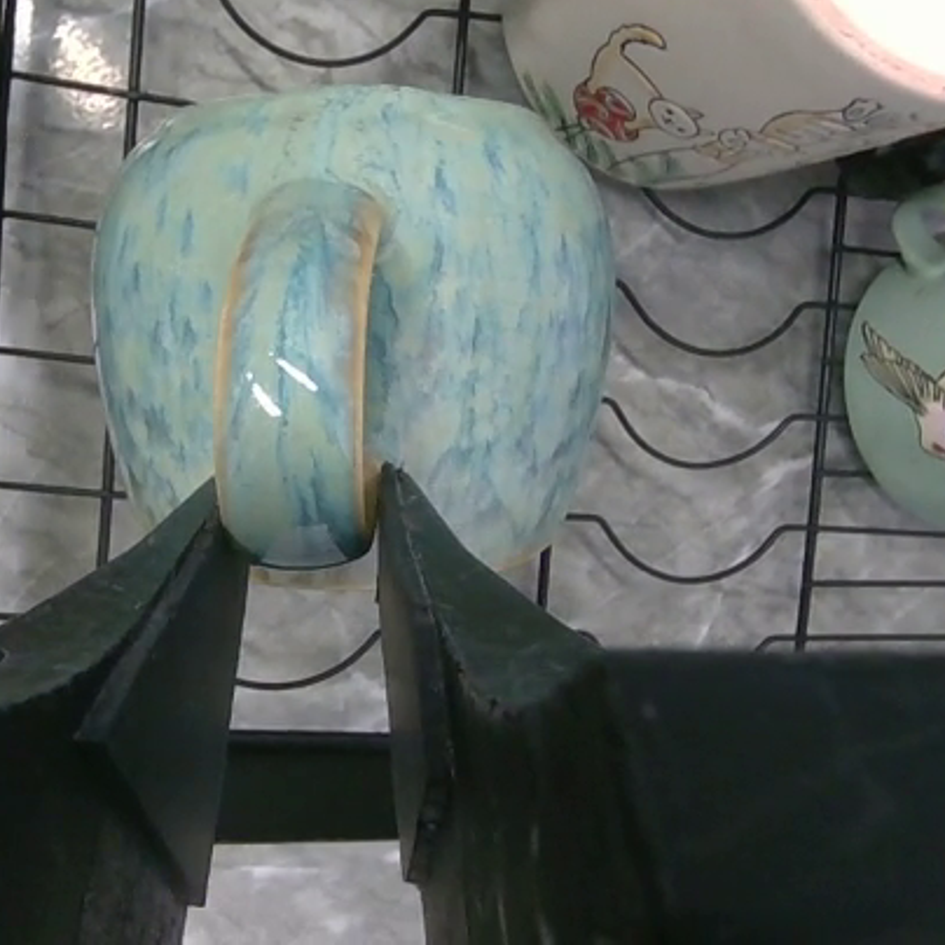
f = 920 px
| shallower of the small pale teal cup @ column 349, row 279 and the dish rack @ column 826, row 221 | small pale teal cup |
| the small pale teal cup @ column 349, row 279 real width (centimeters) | 9 |
